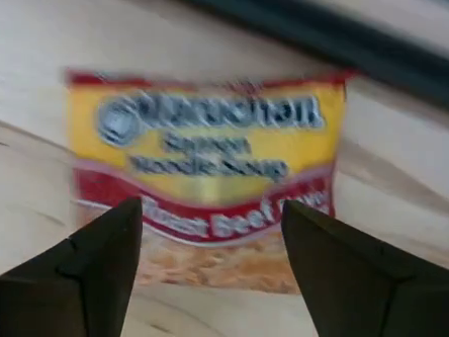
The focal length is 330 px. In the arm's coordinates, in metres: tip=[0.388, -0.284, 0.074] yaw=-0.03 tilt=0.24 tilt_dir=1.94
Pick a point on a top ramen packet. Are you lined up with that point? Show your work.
Top ramen packet: at (217, 149)
Going straight down, the gripper lands at: (215, 188)
Error right in the picture ≈ 0.000 m
Error up in the picture ≈ 0.017 m
Picture right, in the arm's axes = (cos(yaw), sin(yaw)) = (cos(-0.03), sin(-0.03)) = (1.000, -0.030)
Picture up, in the arm's axes = (-sin(yaw), cos(yaw)) = (0.030, 1.000)
Move = error right · picture right + error up · picture up = 0.000 · (1.000, -0.030) + 0.017 · (0.030, 1.000) = (0.001, 0.017) m
Target = tip + move = (0.388, -0.284) + (0.001, 0.017) = (0.389, -0.267) m
Length of the move = √(0.001² + 0.017²) = 0.017 m
Lined up (within 0.02 m)? 0.017 < 0.02, so yes
